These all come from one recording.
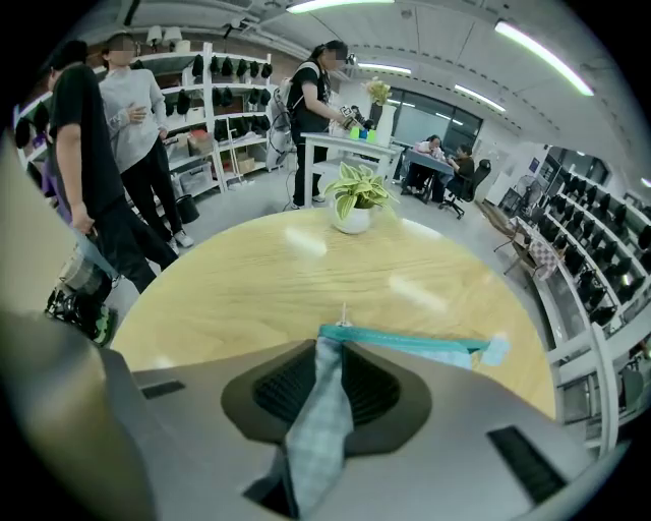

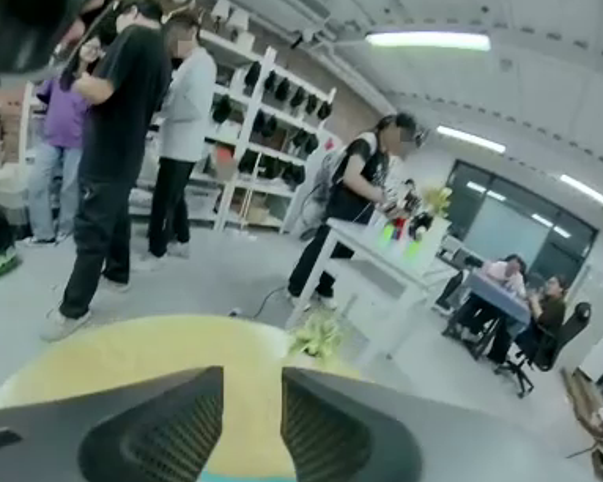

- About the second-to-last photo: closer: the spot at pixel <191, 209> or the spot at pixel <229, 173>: spot at pixel <191, 209>
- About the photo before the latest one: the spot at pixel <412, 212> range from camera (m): 2.01
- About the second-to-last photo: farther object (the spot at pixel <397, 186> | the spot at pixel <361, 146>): spot at pixel <397, 186>
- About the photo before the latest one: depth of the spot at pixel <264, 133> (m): 1.97
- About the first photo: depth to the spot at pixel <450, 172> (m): 1.65
